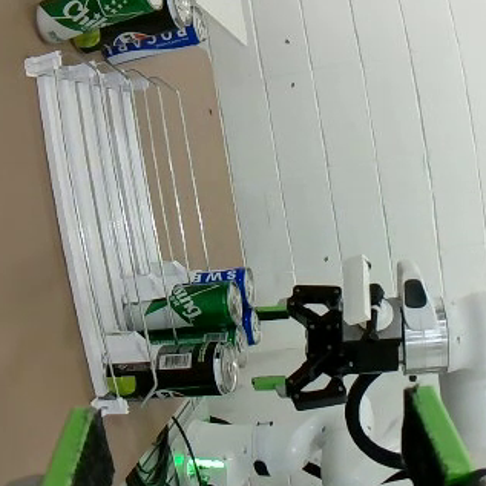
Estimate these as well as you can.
Prompt: A crop window starts centred on the image; to bring it closer to the rack seen at (121, 164), should it slide right or left?
Response: Left.

Prompt: Which half of the photo could be discarded by mistake without losing the part of the rack seen at (121, 164), left or right?
Response: Right.

